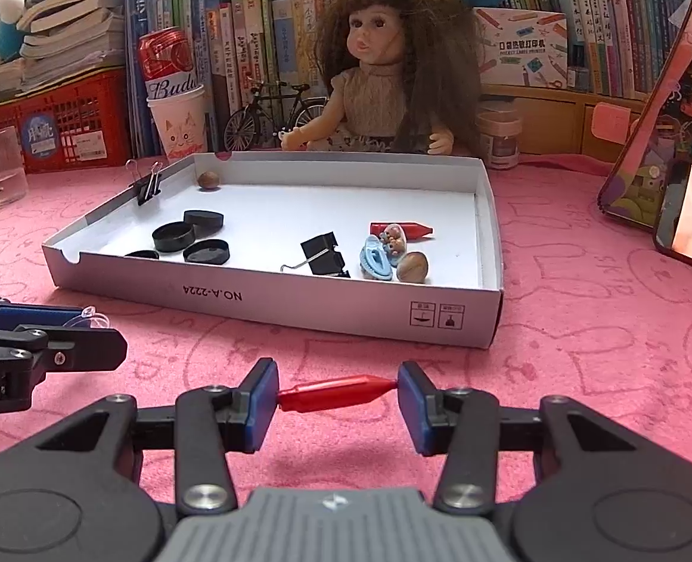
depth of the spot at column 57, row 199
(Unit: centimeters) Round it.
The camera is 48 centimeters from the spot at column 57, row 199.
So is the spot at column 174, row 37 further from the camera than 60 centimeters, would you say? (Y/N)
N.
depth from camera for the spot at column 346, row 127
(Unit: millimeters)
It's 489 millimeters away.
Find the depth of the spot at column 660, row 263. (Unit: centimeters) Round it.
Approximately 28 centimeters.
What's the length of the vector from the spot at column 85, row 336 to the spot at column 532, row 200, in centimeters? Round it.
~38 centimeters
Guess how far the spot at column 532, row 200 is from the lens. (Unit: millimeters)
Looks like 394 millimeters.
